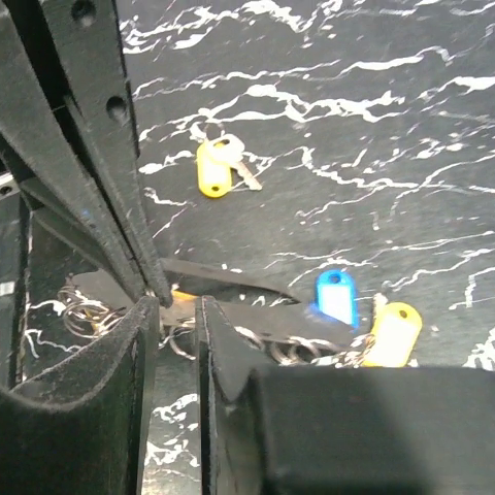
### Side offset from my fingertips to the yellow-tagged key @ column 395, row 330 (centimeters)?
11.8 centimeters right

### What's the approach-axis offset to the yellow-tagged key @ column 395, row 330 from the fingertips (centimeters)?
4.1 centimeters

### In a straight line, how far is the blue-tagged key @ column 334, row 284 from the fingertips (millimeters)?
144 millimeters

